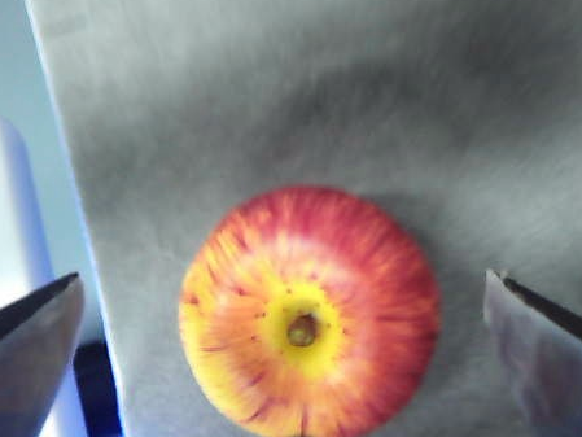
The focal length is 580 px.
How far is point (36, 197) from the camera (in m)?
0.239
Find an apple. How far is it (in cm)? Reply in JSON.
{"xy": [310, 317], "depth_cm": 15.5}
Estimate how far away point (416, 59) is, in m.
0.233
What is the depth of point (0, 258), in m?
0.231
